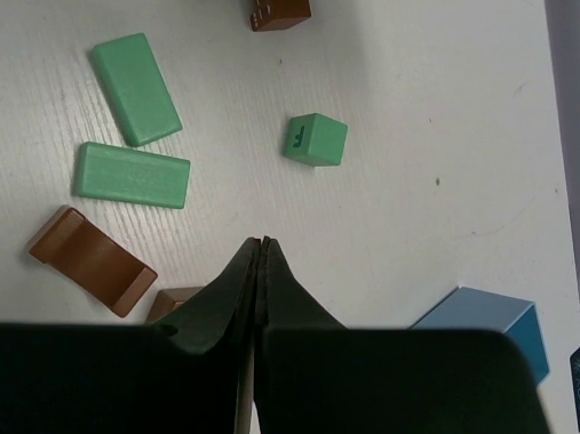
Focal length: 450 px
(1) Can you estimate how wide the green rectangular block near 124,63 actually is?
Solution: Approximately 3.3 cm.
(2) Looking at the picture, what's the actual width of the brown block near 70,243?
Solution: Best guess: 2.8 cm.
(3) How big is the green rectangular block near 124,63 along its longest side?
Solution: Somewhere around 5.7 cm.
(4) In terms of depth, which comes first from the camera: the brown block near 70,243 or the green cube near 317,137?
Solution: Closer: the brown block
(5) what length is the brown block near 70,243
Solution: About 6.0 cm.
(6) Depth reading at the green rectangular block near 124,63?
Solution: It's roughly 24.8 cm from the lens.
(7) Tell me how far it is between the brown block near 70,243 and the green cube near 317,137.
Solution: 16.3 cm or so.
